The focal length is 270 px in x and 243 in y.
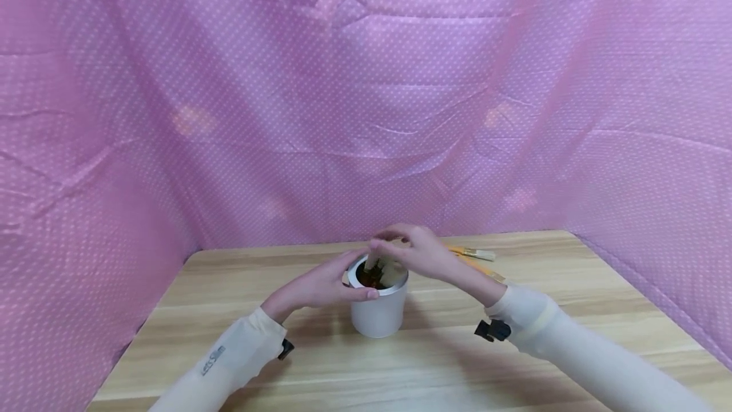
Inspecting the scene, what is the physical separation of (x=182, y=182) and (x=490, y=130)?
2.163 ft

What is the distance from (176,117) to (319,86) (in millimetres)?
266

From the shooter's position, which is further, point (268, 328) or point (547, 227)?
point (547, 227)

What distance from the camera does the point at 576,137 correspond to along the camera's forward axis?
1.958 feet

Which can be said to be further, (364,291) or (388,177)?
(388,177)

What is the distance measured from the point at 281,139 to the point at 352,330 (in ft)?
1.397

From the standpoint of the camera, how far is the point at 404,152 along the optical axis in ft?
1.803

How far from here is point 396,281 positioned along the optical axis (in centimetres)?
43.2

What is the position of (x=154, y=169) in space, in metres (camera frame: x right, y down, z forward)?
(-0.435, -0.081, 0.551)

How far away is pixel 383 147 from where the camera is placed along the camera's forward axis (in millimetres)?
541

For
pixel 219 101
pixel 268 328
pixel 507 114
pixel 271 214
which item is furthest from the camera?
pixel 271 214

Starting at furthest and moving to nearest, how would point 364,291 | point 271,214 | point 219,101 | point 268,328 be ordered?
1. point 271,214
2. point 219,101
3. point 364,291
4. point 268,328

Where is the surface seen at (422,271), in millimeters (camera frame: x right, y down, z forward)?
(74, 102, 392)

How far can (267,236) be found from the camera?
0.698 m

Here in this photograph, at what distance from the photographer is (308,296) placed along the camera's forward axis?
0.389 metres

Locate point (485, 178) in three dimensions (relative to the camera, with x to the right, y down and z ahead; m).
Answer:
(0.267, -0.072, 0.640)

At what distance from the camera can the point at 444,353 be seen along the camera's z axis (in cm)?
47.3

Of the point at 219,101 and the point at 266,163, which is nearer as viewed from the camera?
the point at 219,101

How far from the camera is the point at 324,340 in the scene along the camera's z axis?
490 millimetres

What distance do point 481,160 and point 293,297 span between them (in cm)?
49.5

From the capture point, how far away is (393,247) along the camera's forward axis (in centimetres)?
40.7

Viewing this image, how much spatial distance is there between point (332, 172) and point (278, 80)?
0.701ft

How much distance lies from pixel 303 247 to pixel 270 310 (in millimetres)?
371
